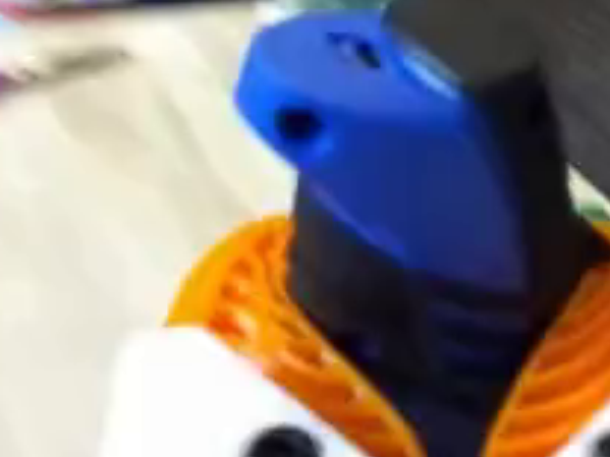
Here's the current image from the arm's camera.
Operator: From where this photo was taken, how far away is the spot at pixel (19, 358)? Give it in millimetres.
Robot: 631 millimetres
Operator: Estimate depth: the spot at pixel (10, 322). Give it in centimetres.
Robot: 65.2 centimetres
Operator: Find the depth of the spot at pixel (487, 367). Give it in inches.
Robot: 6.2 inches
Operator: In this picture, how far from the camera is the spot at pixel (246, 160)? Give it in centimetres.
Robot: 81.1 centimetres
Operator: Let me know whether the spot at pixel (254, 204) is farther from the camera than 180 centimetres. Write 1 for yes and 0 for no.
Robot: 0
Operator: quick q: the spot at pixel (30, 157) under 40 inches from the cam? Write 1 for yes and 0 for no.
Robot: 1
